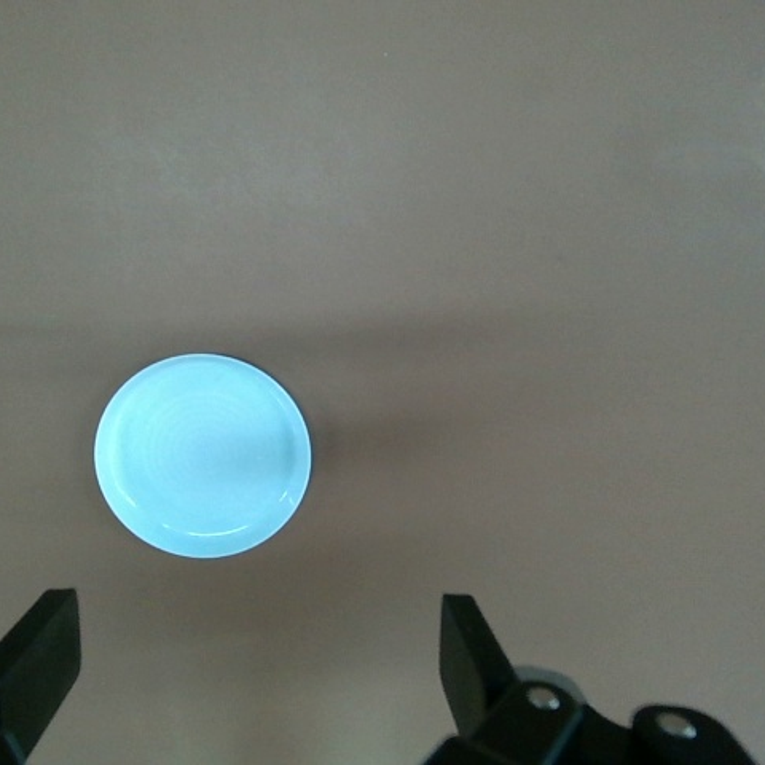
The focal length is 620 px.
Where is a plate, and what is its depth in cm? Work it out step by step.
Pixel: (201, 445)
Endpoints: (94, 455), (309, 455)
Size in pixels = 309 − 94 = 215 px
Real size ≈ 18.7 cm
Distance = focal length × real size / size in pixels = 620 × 18.7 / 215 = 53.9 cm
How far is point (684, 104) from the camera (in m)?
0.506
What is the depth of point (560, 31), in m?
0.489
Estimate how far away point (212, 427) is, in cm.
54.2
